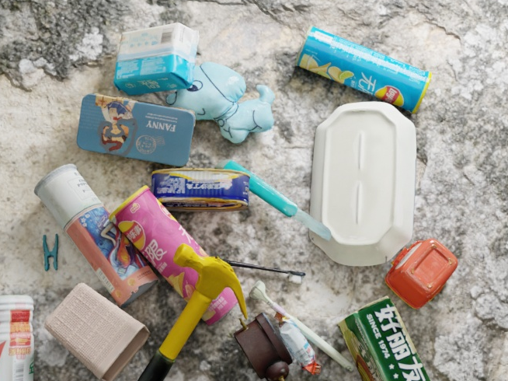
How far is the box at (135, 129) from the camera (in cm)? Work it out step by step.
Opposite edges: (78, 120), (191, 141)
Real span across the view ≈ 17.3 cm
Span in pixels = √((191 - 78)² + (141 - 120)²) = 115 px
Focal length ≈ 710 px
Depth = focal length · real span / span in pixels = 710 · 17.3 / 115 = 106.8 cm
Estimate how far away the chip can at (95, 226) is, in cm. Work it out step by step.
Opposite edges: (48, 173), (140, 295)
Real span across the view ≈ 22.0 cm
Span in pixels = √((140 - 48)² + (295 - 173)²) = 153 px
Depth = focal length · real span / span in pixels = 710 · 22.0 / 153 = 102.1 cm
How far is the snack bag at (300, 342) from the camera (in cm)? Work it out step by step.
Opposite edges: (281, 317), (318, 373)
Real span across the view ≈ 9.5 cm
Span in pixels = √((318 - 281)² + (373 - 317)²) = 67 px
Depth = focal length · real span / span in pixels = 710 · 9.5 / 67 = 100.7 cm
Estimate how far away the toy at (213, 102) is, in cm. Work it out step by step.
Opposite edges: (193, 78), (273, 125)
Real span across the view ≈ 14.5 cm
Span in pixels = √((273 - 193)² + (125 - 78)²) = 93 px
Depth = focal length · real span / span in pixels = 710 · 14.5 / 93 = 110.7 cm
